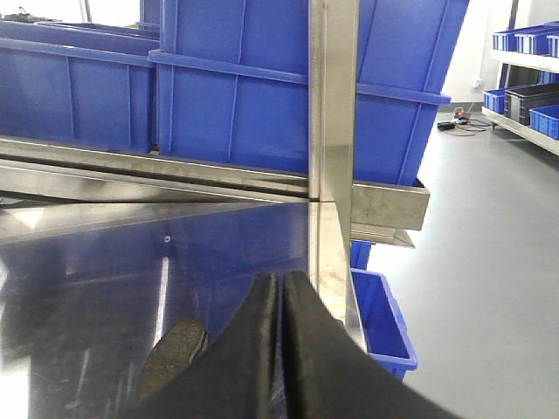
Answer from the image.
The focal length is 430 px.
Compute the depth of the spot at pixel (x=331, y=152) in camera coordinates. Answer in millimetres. I'd estimate 610 mm.
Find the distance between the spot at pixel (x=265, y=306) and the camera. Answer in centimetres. Somewhere near 10.0 cm.
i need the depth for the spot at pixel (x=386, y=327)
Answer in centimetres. About 113.5 cm.
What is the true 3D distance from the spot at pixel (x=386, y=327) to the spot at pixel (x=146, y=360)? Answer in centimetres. Estimated: 92.1 cm.
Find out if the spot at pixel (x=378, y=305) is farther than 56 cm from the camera yes
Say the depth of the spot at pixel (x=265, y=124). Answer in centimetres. Looks like 69.6 cm.
